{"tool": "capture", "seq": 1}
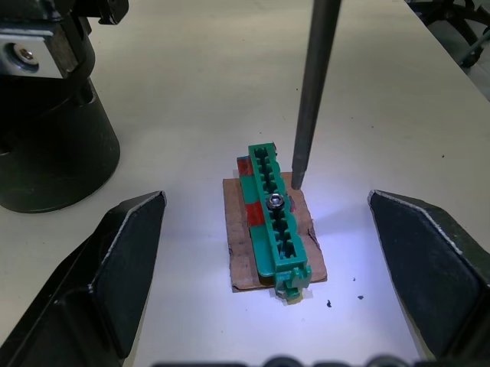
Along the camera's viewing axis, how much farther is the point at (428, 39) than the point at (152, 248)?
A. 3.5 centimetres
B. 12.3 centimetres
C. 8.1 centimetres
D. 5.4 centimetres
C. 8.1 centimetres
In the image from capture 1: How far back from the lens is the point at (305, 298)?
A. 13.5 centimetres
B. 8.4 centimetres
B. 8.4 centimetres
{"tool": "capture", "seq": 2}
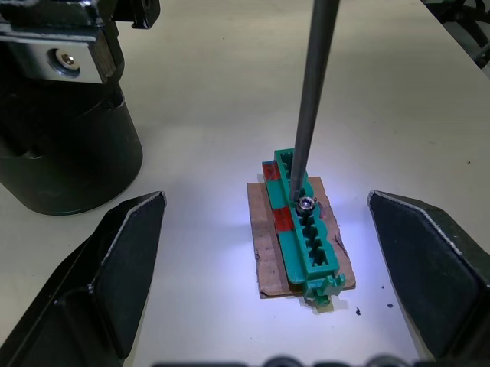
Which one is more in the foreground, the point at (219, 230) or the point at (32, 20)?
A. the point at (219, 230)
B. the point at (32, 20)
B. the point at (32, 20)
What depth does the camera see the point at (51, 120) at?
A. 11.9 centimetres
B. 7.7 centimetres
B. 7.7 centimetres
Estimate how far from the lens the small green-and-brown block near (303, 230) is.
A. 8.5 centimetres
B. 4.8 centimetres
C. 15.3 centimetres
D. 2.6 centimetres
A. 8.5 centimetres
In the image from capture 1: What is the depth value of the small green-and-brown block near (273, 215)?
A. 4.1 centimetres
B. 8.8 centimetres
B. 8.8 centimetres
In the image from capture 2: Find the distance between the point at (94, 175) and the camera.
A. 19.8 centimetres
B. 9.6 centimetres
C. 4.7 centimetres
B. 9.6 centimetres
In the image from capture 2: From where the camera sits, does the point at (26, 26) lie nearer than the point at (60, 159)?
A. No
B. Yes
B. Yes
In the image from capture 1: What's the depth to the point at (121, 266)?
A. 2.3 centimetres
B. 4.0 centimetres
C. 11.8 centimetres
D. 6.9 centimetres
D. 6.9 centimetres
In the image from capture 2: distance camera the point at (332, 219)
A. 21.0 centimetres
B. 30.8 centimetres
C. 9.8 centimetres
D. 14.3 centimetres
C. 9.8 centimetres
